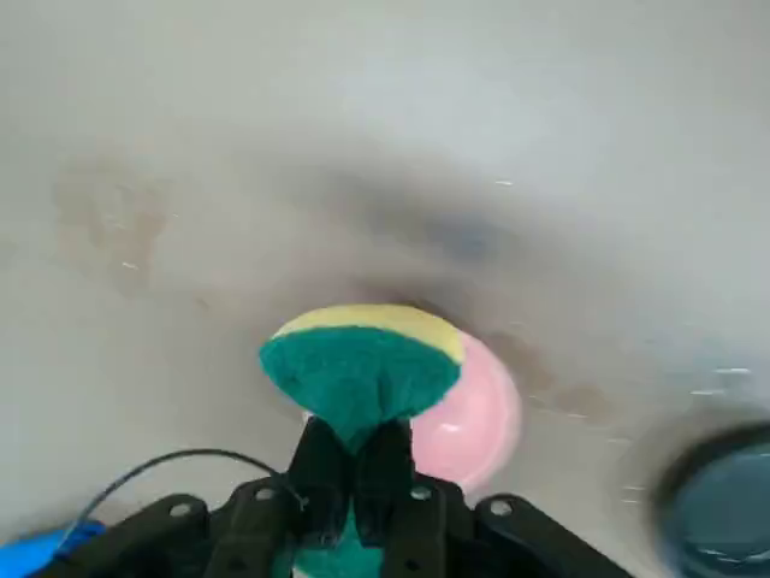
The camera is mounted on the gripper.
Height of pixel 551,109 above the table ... 0.0 cm
